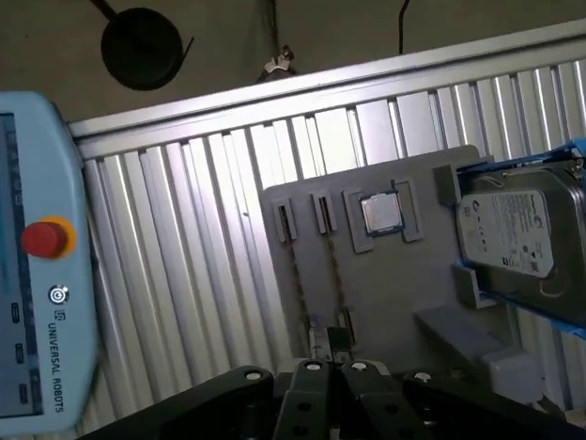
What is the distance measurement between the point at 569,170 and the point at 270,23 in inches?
44.18

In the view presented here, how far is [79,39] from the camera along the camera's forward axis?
1.14 meters

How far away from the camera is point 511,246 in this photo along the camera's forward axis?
0.873 ft

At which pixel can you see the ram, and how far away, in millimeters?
(337, 276), 342 millimeters

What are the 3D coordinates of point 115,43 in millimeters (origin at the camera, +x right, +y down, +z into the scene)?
(-533, -527, 1113)

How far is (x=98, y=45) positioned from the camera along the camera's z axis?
113.8cm

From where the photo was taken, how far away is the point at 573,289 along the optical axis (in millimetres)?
216

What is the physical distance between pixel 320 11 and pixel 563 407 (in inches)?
45.35

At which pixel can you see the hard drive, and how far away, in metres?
(521, 236), 0.252 metres

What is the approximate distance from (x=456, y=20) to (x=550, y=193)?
3.862 feet

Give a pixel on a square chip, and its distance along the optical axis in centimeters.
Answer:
[379,212], 33.2 centimeters

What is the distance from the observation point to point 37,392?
32.1cm

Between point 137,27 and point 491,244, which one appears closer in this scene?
point 491,244

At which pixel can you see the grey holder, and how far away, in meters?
[408,269], 0.346 meters

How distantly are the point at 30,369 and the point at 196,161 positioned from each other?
0.23 m

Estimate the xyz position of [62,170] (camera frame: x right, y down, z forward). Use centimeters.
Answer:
(-19.3, -4.1, 31.1)

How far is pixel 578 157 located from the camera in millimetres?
200

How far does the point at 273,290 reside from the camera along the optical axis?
35.1cm

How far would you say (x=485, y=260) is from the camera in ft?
1.00

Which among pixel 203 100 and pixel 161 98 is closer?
pixel 203 100

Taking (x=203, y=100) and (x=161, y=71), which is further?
(x=161, y=71)
